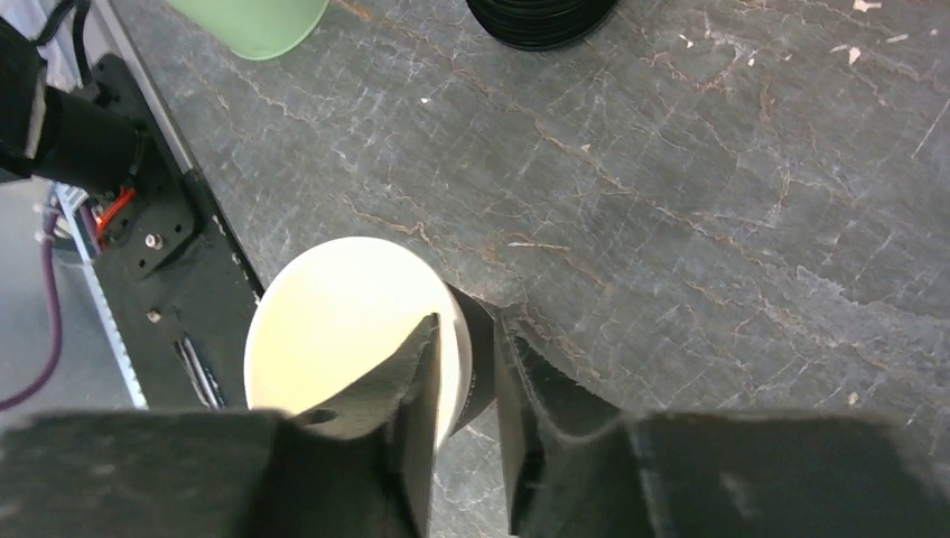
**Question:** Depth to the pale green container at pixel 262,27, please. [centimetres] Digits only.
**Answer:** 32.4

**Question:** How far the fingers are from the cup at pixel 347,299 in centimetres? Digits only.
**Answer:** 5.5

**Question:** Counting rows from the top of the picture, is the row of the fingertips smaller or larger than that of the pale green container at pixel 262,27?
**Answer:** larger

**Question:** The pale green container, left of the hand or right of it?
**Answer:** left

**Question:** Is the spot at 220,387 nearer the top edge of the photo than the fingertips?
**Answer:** no

